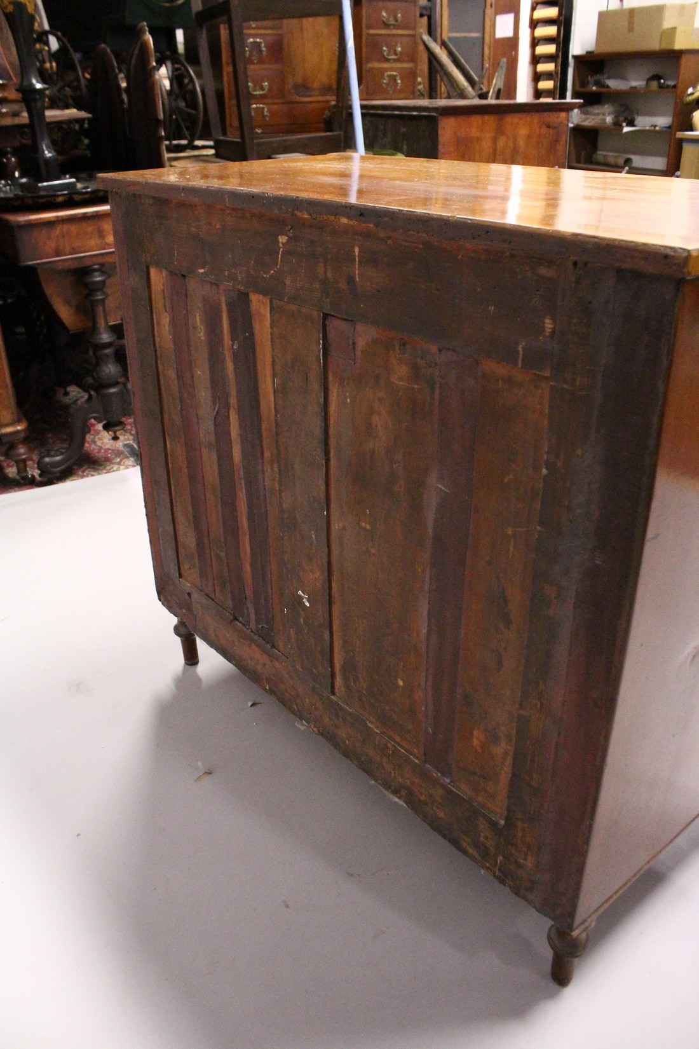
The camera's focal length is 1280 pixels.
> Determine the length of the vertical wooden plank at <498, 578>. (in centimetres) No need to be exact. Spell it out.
Seventy-three centimetres
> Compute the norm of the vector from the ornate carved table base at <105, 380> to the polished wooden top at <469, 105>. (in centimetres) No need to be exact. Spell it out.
One hundred seventy-nine centimetres
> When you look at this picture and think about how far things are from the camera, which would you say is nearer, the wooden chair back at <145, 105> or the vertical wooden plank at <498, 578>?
The vertical wooden plank
